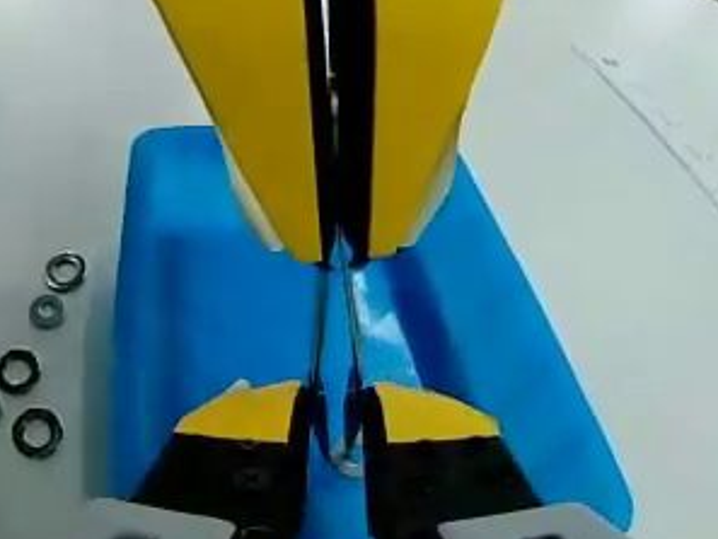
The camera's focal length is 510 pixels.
What's the distance from my viewpoint to the washers at (x=27, y=375) in centimeters? Answer: 15.6
So how far away from us is pixel (x=443, y=443) in this picture in centimeters? Answer: 8.8
whether pixel (x=709, y=392) is farther from the viewer than pixel (x=511, y=426)
Answer yes or no. Answer: Yes.
How far back from the lens is pixel (x=27, y=194) in centimeters? Answer: 20.6
Which has the larger distance to the camera, pixel (x=545, y=141) or pixel (x=392, y=313)? Answer: pixel (x=545, y=141)
